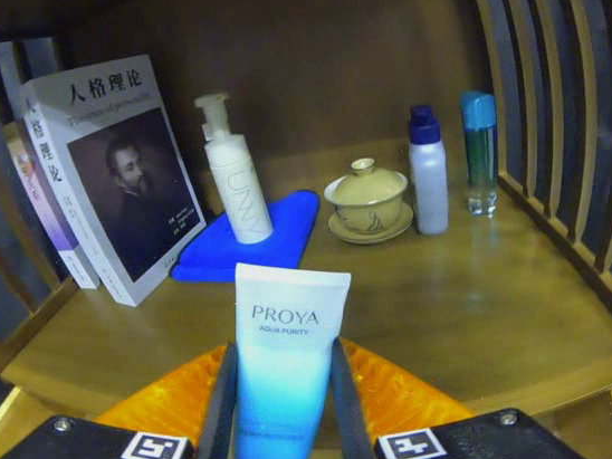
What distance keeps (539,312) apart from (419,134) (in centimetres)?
20.6

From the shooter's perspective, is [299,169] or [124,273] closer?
[124,273]

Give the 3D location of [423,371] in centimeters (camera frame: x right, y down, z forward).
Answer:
(7.9, 11.0, 21.9)

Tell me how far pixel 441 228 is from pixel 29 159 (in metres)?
0.436

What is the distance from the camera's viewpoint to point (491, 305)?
254 millimetres

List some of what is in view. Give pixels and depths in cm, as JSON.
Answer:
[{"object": "lidded cup", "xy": [369, 197], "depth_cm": 34.3}, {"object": "pump bottle", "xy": [237, 172], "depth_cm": 36.6}, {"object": "blue-and-white tube", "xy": [284, 366], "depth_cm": 13.0}, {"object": "wooden countertop", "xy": [483, 309], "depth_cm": 25.2}, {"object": "blue cloth", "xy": [287, 227], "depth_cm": 40.0}]

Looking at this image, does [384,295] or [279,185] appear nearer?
[384,295]

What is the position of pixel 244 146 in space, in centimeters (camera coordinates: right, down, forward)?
(-6.3, -9.7, 36.4)

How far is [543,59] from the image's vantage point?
0.223m

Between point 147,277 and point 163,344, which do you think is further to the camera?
point 147,277

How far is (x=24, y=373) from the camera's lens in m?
0.253

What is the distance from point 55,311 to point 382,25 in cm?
53.9

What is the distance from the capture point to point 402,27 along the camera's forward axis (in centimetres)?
35.1

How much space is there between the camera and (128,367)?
0.867ft

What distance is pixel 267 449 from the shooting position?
122 millimetres

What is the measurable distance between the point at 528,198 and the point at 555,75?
0.527 feet

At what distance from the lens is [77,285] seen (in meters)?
0.386

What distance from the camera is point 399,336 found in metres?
0.253
